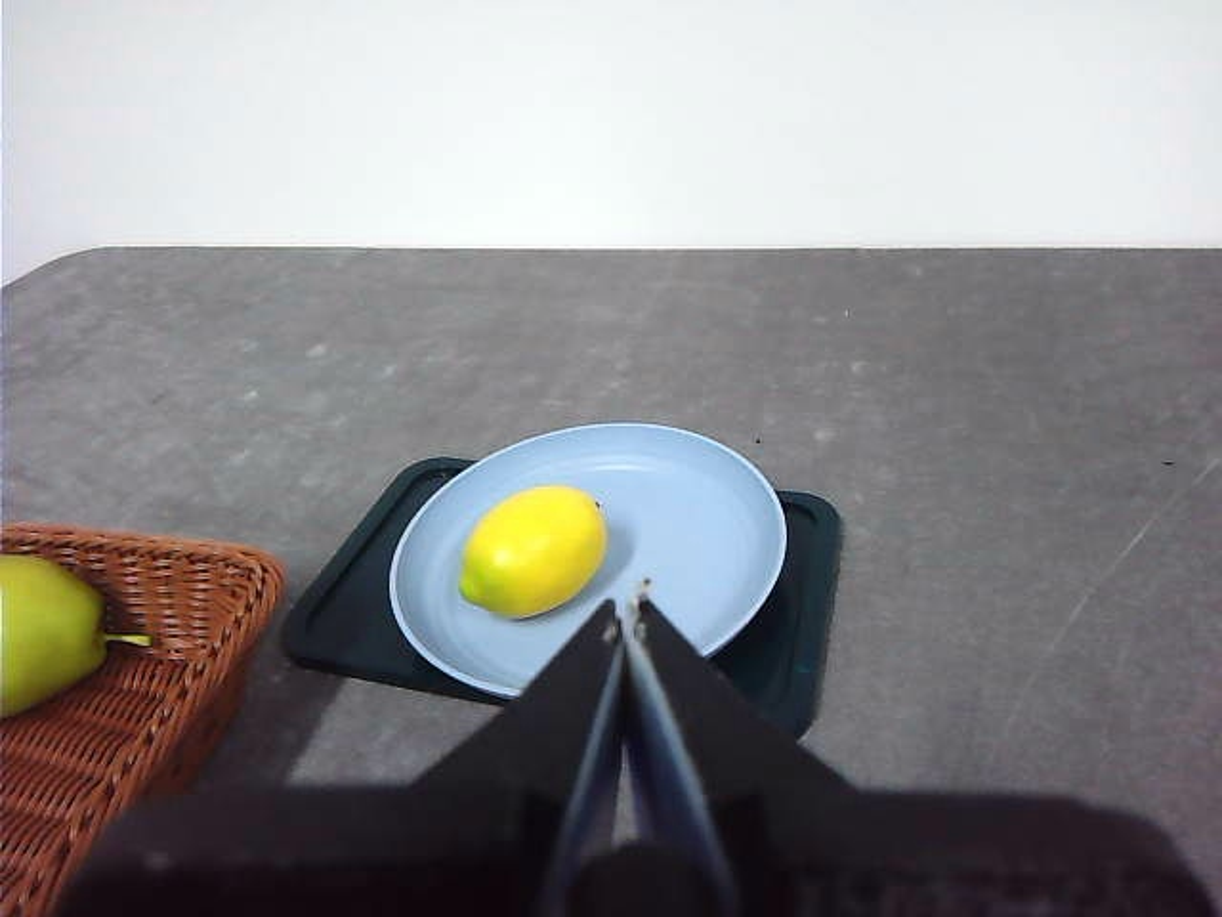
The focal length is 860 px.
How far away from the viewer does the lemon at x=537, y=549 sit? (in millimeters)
The camera is 397 mm from the lemon at x=537, y=549.

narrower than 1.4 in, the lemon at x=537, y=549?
No.

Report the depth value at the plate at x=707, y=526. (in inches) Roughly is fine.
It's about 18 in away.

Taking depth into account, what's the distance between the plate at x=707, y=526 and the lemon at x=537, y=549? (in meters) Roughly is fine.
Best guess: 0.10 m.

